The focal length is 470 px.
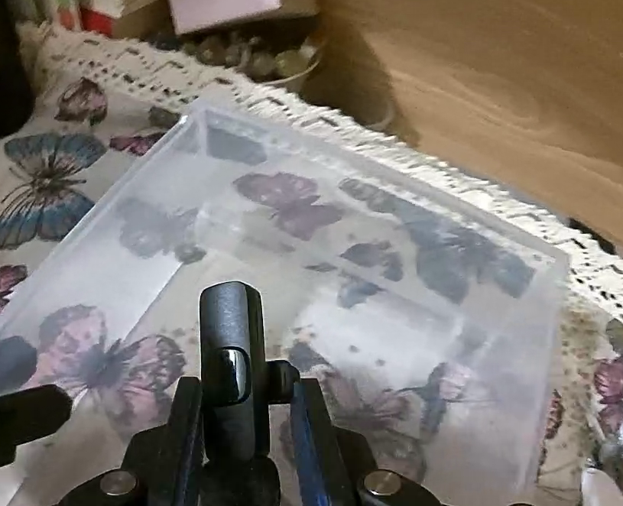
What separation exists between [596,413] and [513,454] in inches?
2.46

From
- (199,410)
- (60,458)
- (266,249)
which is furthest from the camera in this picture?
(266,249)

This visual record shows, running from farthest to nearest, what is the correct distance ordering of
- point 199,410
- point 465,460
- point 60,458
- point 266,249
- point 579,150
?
point 579,150 → point 266,249 → point 465,460 → point 60,458 → point 199,410

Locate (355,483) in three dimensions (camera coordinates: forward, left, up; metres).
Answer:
(0.080, -0.009, -0.042)

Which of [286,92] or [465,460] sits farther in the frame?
[286,92]

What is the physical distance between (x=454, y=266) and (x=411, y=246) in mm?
26

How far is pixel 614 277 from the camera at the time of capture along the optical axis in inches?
9.74

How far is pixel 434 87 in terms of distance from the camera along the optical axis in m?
0.314

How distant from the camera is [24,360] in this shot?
13.0 cm

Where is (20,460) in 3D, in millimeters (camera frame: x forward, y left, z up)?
(150, 116, -84)

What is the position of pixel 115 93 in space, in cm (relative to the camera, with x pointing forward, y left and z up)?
(26.9, 12.1, 10.3)

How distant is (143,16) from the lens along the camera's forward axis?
26.0cm

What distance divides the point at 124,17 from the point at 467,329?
0.874ft

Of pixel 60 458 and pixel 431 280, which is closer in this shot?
pixel 60 458

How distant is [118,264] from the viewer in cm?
21.5

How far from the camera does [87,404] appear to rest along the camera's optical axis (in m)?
0.172

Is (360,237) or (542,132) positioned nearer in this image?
(360,237)

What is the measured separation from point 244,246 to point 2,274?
0.125 meters

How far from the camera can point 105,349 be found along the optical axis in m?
0.188

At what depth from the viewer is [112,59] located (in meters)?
0.262

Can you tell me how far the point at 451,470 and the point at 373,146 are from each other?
17.2cm

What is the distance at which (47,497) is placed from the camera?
14.5 centimetres

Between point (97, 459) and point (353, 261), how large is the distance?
0.153 metres
